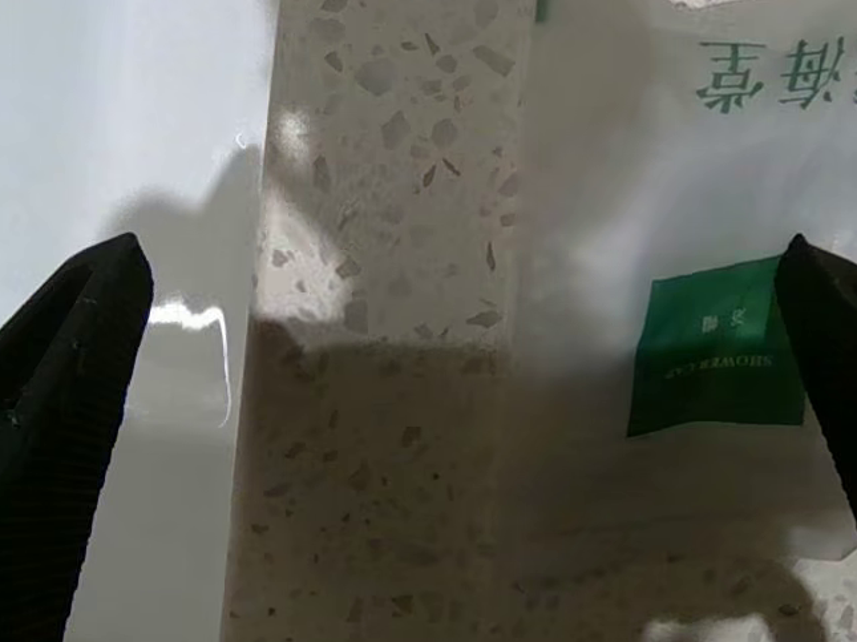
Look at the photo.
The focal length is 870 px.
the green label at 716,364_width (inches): 0.9
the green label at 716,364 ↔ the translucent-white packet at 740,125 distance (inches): 1.4
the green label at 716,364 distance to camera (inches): 5.2
